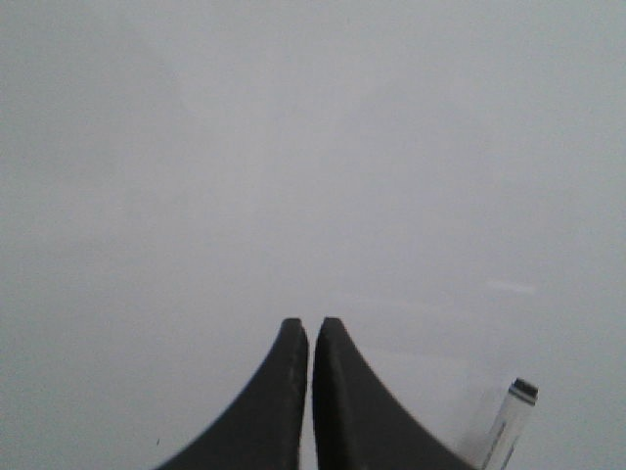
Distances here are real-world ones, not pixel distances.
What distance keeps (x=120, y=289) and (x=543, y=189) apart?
264 mm

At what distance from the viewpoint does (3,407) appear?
28.2 centimetres

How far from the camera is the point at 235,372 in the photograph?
0.29 meters

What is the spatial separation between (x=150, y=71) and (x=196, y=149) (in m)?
0.05

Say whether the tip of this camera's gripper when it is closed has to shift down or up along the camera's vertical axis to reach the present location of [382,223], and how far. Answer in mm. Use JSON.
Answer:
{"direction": "up", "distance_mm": 28}

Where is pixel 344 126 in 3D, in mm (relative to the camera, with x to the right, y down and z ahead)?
(19, -54, 294)

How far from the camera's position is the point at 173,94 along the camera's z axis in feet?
0.95

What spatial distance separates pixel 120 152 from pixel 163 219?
0.154 ft

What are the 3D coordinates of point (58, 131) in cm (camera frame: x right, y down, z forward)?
(-15.0, -4.9, 28.5)

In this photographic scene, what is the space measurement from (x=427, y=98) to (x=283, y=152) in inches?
3.75

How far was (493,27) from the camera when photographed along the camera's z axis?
0.30m

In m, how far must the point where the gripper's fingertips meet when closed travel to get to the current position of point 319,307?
0.18

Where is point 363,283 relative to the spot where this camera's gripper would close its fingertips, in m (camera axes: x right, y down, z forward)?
(0.031, 0.009, 0.178)

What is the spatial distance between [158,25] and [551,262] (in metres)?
0.28

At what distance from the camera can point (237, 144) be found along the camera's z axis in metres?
0.29

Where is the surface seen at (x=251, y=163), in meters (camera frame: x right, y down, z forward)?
(-0.037, -0.032, 0.291)

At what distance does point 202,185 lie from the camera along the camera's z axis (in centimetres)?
28.9

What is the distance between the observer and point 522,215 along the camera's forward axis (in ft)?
0.99

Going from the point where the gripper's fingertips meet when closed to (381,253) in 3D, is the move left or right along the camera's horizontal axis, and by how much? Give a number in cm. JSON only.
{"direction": "right", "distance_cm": 4.2}

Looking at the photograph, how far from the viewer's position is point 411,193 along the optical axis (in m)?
0.30

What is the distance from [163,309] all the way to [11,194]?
0.11m

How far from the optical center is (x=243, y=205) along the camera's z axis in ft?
0.95
